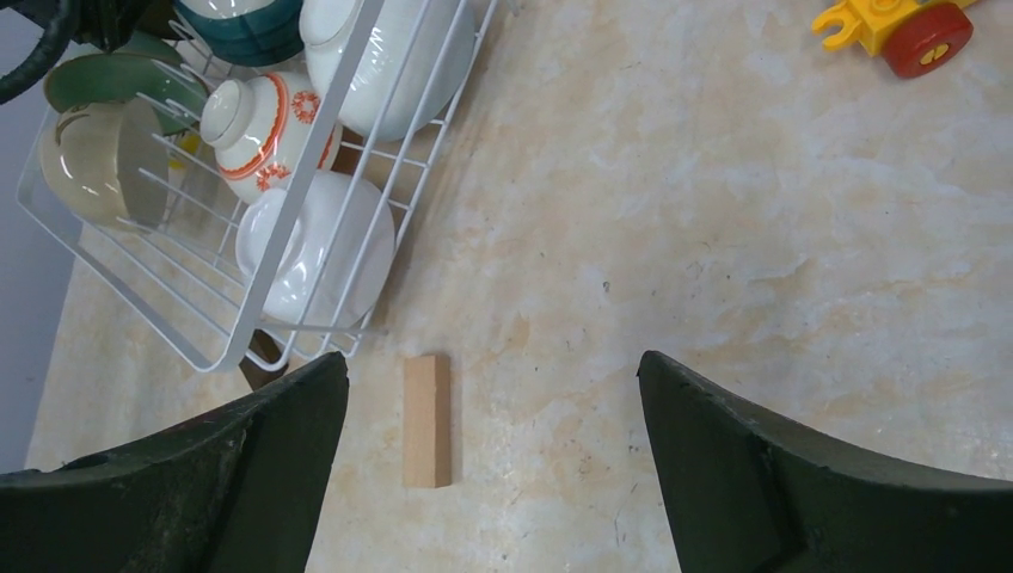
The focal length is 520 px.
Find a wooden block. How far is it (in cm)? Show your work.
Location: (427, 369)
Opposite edges: (427, 356), (427, 487)
Span in the image = 487 - 356 = 131 px
True span ≈ 7.5 cm
Depth = focal length * true span / span in the image = 520 * 7.5 / 131 = 29.8 cm
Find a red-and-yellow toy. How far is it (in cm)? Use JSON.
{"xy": [916, 30], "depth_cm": 20.2}
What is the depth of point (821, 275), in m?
0.224
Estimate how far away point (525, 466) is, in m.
0.278
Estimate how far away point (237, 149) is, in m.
0.354
